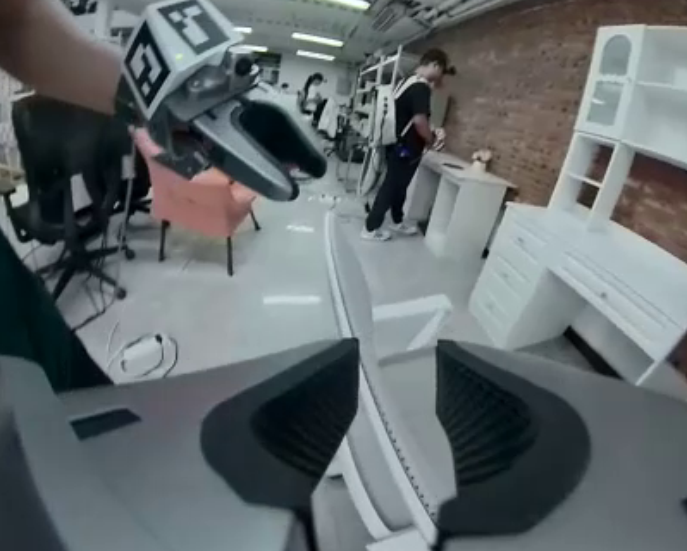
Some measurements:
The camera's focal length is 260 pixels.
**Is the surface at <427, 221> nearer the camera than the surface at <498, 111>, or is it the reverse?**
the surface at <498, 111>

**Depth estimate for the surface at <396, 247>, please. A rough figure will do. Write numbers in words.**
two hundred nine centimetres

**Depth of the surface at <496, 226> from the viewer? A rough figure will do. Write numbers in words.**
one hundred ninety-three centimetres

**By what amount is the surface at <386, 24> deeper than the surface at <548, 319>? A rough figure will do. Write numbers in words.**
one hundred sixty-seven centimetres

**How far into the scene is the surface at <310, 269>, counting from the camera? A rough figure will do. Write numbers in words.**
one hundred seventy-two centimetres

